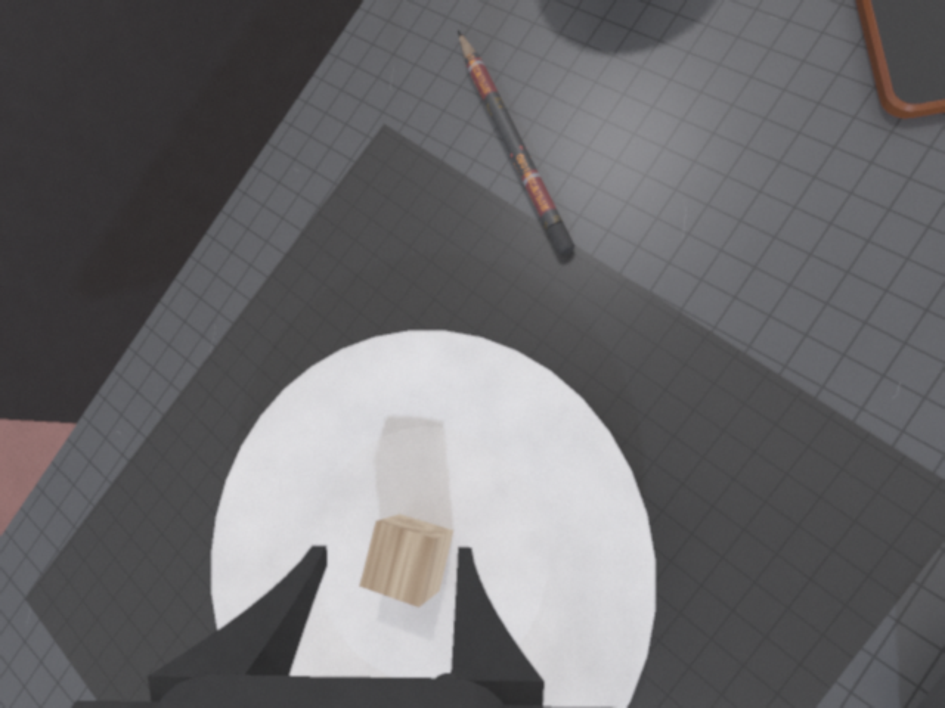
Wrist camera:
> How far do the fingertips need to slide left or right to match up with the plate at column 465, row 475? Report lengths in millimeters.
right 18 millimeters
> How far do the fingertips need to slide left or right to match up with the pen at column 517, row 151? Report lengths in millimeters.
right 42 millimeters
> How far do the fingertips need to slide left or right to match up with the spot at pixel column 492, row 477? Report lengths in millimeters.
right 30 millimeters
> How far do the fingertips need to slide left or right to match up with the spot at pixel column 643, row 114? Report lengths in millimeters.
right 101 millimeters
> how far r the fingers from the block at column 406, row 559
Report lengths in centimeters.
7.3 centimeters
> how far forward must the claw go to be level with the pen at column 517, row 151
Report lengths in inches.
5.6 inches
